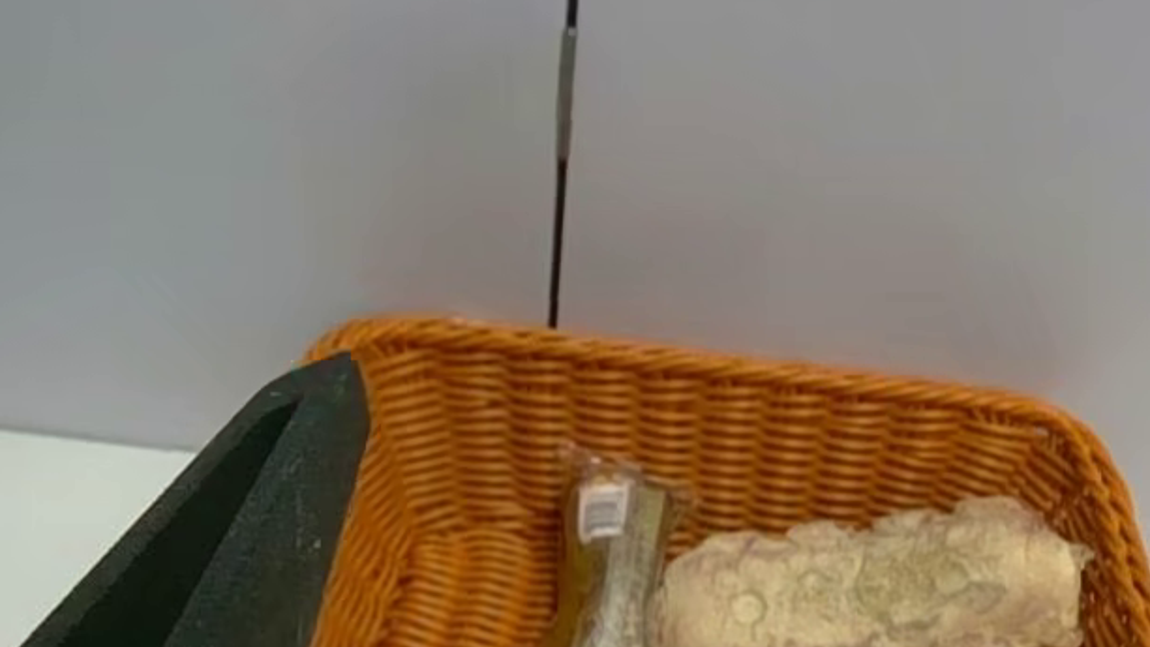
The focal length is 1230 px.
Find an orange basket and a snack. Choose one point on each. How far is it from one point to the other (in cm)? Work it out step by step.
Orange basket: pixel (449, 563), depth ≈ 46.6 cm
Snack: pixel (824, 619), depth ≈ 41.1 cm
Difference in the image plane ≈ 13.9 cm
Depth difference = 46.6 - 41.1 = 5.5 cm
Distance = sqrt(difference in the image plane^2 + depth difference^2) = sqrt(13.9^2 + 5.5^2) = 14.9 cm
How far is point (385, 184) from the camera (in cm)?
42.2
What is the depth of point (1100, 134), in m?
0.402
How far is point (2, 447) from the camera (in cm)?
50.3
